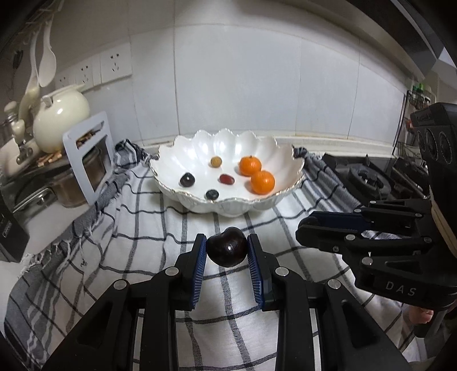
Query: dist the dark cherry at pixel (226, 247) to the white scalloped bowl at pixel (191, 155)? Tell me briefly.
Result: Looks like 32.0 cm.
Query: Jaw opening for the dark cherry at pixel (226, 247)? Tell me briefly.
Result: About 2.8 cm across.
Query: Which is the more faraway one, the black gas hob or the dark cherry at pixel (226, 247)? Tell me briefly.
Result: That would be the black gas hob.
